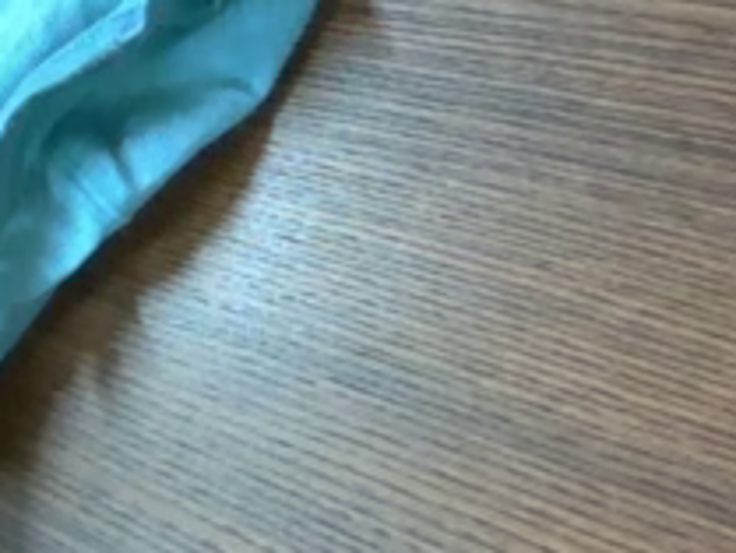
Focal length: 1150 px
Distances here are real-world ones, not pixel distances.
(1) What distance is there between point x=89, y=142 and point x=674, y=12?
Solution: I'd say 126 millimeters.
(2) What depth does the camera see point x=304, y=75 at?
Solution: It's 253 millimeters away.
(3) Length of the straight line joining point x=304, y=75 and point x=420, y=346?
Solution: Best guess: 65 millimeters.
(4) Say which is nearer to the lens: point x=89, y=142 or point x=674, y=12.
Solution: Point x=674, y=12 is nearer.
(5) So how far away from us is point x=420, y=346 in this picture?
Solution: Maybe 236 millimeters.
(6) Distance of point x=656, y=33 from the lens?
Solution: That's 225 millimeters.
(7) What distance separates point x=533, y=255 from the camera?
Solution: Looks like 229 millimeters.
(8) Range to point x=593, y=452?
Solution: 220 millimeters, roughly.
